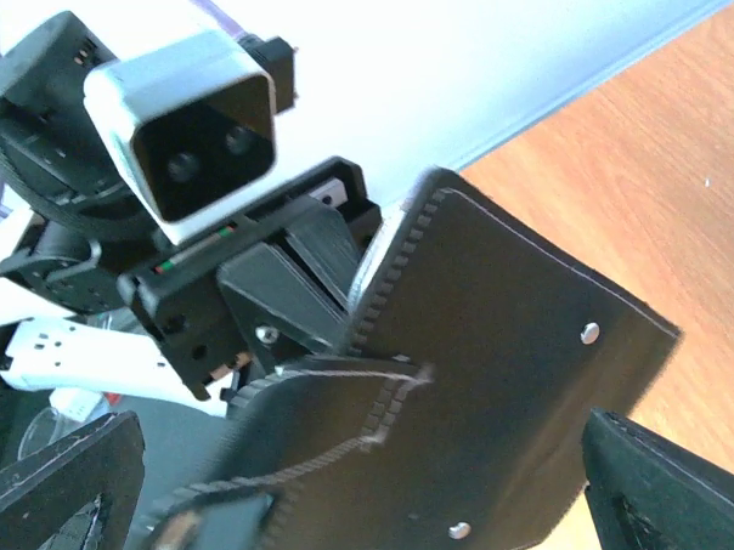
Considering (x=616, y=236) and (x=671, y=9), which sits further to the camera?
(x=671, y=9)

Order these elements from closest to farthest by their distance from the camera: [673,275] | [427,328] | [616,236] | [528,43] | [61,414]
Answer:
[427,328], [673,275], [616,236], [528,43], [61,414]

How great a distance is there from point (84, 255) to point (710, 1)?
2.482ft

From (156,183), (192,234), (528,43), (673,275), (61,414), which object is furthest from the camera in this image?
(61,414)

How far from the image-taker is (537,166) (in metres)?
0.58

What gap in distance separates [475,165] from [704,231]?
0.28m

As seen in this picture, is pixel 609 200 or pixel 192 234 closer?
pixel 192 234

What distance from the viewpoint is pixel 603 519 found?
0.284 ft

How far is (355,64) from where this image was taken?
0.58 m

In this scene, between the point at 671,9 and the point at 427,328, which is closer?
the point at 427,328

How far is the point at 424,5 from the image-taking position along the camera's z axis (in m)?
0.55

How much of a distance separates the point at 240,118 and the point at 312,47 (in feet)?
1.56

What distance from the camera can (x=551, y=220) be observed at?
0.53m

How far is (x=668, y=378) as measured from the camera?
40.0cm

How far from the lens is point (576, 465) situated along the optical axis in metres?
0.16

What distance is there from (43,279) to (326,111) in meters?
0.44

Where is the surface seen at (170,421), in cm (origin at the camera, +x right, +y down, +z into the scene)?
(-29.1, 21.8, 70.4)

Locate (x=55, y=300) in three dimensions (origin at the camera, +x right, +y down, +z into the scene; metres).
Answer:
(-0.176, 0.014, 0.264)

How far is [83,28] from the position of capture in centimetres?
18.2

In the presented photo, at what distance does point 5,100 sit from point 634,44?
71.5 cm

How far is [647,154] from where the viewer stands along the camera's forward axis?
0.51 metres

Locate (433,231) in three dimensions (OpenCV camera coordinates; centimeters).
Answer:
(1.2, -0.8, 9.0)
